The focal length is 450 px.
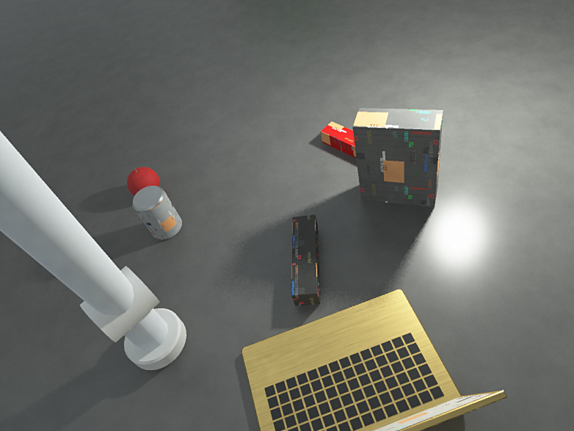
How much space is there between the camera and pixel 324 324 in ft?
2.610

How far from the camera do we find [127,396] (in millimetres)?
796

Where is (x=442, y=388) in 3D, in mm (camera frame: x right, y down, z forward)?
(241, 266, 687)

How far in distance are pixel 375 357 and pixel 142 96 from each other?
44.52 inches

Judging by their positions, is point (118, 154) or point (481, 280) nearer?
point (481, 280)

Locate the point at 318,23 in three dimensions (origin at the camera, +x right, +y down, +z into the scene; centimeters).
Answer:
(10.9, -65.8, 152.2)

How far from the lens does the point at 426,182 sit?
87.7 cm

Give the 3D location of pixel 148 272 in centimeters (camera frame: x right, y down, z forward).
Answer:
(-30.1, 12.5, 97.0)

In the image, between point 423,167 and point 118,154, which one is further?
point 118,154

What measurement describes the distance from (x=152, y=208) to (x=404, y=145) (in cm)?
52.7

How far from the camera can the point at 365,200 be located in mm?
973

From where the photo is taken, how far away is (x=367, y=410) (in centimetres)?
68.7

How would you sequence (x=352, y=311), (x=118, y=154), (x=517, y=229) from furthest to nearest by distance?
(x=118, y=154) > (x=517, y=229) > (x=352, y=311)

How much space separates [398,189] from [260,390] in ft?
1.556

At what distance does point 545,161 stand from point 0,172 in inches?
38.35

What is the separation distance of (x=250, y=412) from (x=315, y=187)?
1.656ft

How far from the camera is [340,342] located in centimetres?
76.7

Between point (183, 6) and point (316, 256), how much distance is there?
144.8 centimetres

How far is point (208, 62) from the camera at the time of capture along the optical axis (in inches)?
59.27

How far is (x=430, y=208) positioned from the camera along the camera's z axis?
3.039 feet

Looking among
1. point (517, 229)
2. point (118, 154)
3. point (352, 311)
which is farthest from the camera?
point (118, 154)

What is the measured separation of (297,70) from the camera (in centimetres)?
136.3
